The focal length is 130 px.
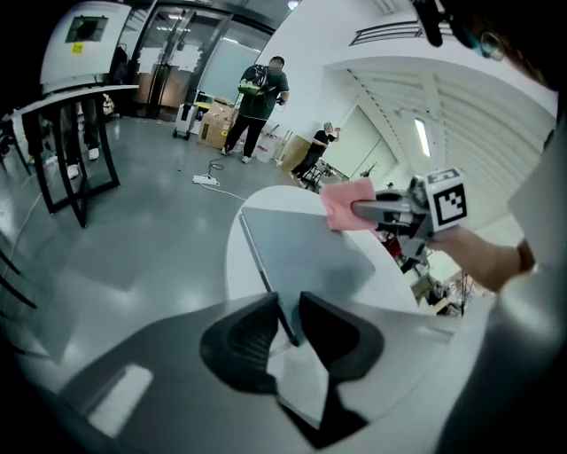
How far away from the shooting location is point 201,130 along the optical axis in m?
1.701

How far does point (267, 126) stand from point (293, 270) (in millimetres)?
2856

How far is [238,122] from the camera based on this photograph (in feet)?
5.530

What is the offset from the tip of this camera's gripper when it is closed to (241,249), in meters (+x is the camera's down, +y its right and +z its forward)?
(-0.031, -0.049, 0.009)

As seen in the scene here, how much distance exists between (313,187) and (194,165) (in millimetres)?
2836

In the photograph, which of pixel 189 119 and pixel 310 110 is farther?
pixel 310 110

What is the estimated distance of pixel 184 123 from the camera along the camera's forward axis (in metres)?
1.499

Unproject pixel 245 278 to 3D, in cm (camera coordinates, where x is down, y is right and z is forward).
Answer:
(4.7, -3.5, 10.9)

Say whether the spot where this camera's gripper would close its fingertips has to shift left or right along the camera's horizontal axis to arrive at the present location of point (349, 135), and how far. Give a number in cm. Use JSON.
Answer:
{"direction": "right", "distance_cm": 188.6}

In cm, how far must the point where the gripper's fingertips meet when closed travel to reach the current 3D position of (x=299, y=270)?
2.1

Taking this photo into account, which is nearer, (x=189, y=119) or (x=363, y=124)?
(x=189, y=119)

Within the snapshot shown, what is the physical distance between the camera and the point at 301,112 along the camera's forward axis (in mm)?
2523

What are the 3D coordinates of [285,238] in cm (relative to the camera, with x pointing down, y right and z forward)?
(1.5, -0.1, 14.0)

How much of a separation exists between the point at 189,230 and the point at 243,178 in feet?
3.541

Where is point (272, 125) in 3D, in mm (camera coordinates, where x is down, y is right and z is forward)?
(-1924, -267, 2225)

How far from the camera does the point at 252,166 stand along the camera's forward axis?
212.5cm

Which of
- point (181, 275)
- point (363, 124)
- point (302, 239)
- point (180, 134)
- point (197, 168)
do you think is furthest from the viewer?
point (363, 124)

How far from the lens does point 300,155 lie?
127.21 inches

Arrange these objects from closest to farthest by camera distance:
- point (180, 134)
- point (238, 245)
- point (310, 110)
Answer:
point (238, 245) < point (180, 134) < point (310, 110)

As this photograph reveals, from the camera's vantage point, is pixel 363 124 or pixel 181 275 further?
pixel 363 124

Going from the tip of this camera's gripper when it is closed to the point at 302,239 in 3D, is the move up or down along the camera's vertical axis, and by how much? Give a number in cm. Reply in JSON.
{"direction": "up", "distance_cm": 3.7}

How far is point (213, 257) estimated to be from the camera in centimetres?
81.7

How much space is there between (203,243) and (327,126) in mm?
3443

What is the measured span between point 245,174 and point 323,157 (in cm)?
293.0

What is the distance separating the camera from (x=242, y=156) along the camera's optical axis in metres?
2.246

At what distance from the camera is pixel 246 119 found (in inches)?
64.55

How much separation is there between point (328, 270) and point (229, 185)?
155.8cm
